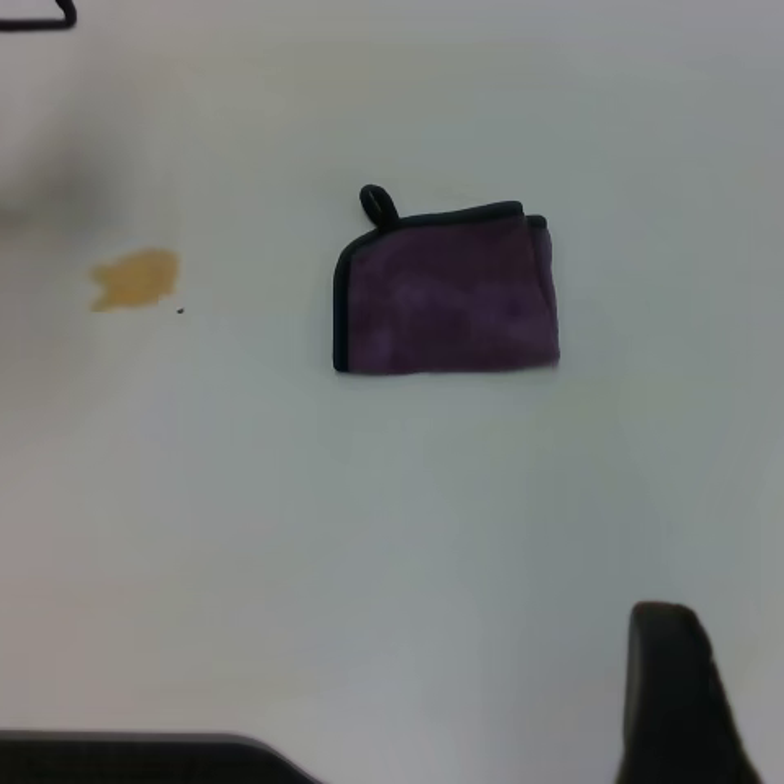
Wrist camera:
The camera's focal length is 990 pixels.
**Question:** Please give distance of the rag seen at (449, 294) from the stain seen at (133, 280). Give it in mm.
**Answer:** 191

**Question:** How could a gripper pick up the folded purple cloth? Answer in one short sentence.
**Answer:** Pinch a folded edge of the cloth and lift it gently.

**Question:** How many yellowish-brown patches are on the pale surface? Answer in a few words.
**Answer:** Just one

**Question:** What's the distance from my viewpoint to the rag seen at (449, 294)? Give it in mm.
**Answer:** 574

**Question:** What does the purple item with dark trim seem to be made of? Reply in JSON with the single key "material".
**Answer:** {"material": "fabric"}

